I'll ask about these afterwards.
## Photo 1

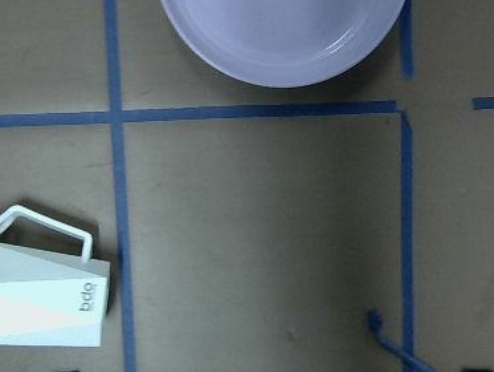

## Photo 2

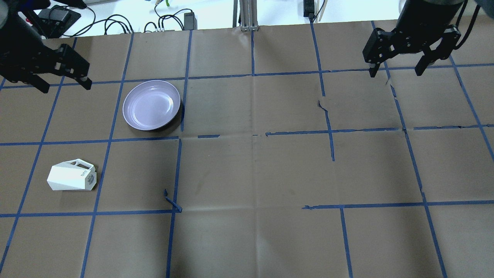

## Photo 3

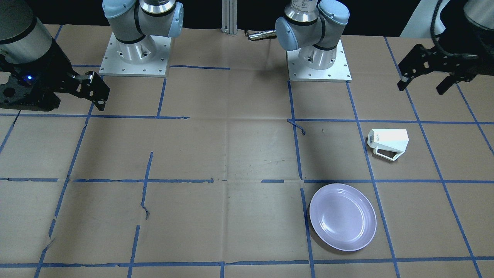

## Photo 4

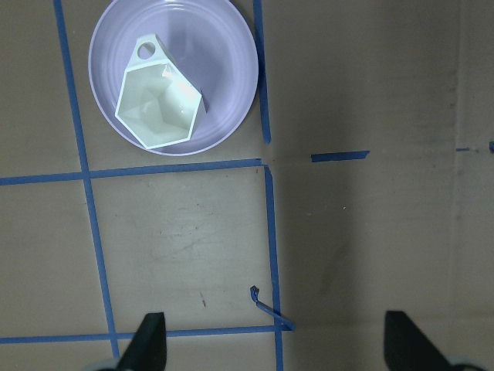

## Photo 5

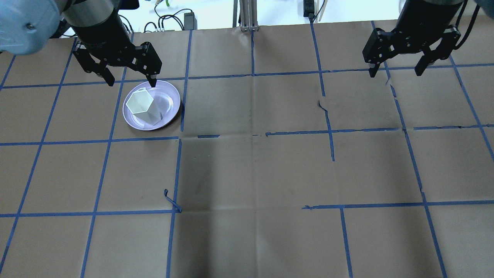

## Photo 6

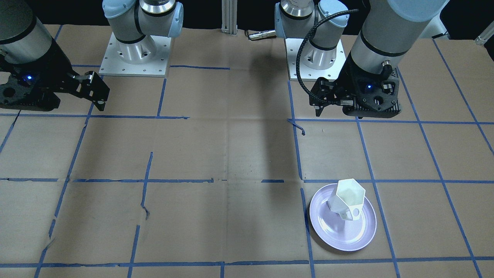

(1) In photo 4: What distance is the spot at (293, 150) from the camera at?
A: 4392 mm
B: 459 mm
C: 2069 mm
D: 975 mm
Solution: B
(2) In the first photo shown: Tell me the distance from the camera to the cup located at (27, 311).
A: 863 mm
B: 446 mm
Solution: B
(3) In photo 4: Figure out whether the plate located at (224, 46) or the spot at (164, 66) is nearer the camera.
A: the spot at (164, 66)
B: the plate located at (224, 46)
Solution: A
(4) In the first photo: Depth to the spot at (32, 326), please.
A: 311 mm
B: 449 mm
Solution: B
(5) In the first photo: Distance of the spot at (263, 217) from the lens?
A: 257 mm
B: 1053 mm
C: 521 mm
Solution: C
